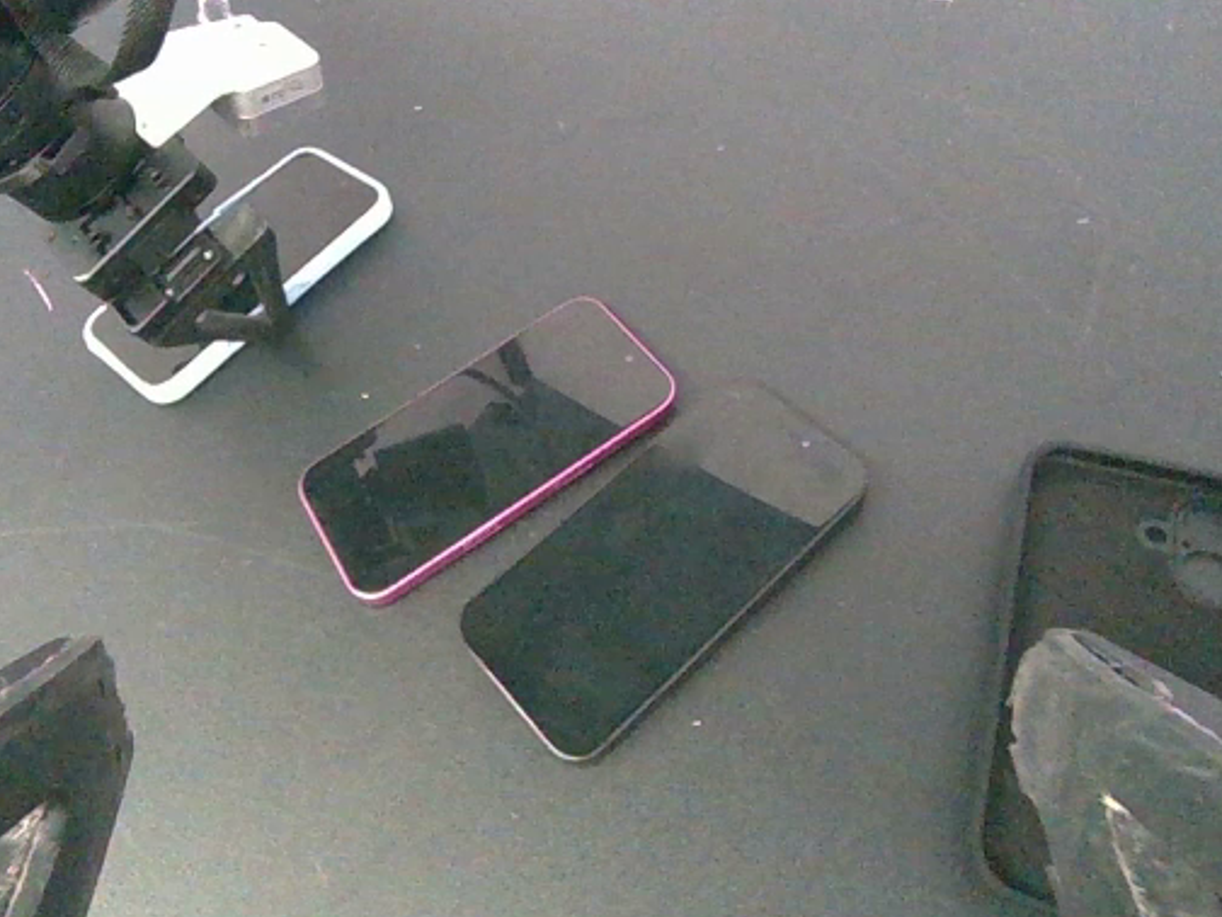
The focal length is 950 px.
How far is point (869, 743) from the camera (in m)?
0.290
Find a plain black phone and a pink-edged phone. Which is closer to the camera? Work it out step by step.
Plain black phone: at (626, 595), depth ≈ 32.9 cm
Pink-edged phone: at (500, 435), depth ≈ 37.9 cm
Depths: 32.9 < 37.9
Answer: plain black phone
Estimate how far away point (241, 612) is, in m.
0.357
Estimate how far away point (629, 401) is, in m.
0.380
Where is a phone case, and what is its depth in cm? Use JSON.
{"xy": [1143, 556], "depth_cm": 30.9}
